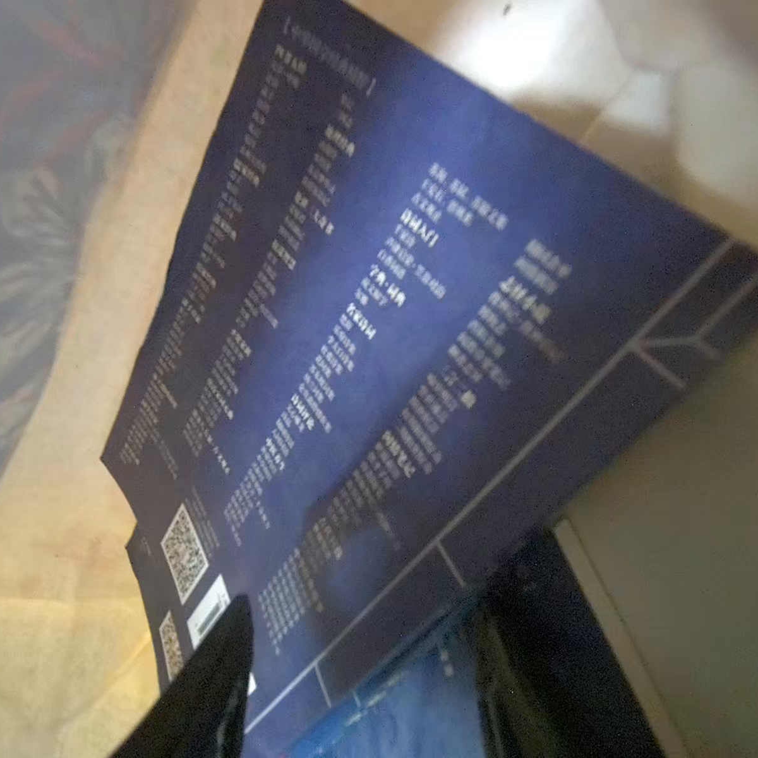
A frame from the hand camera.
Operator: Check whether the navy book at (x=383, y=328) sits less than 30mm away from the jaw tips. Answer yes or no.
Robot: No.
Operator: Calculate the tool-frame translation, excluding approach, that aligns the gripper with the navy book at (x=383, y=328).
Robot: Right by 4mm / up by 52mm.
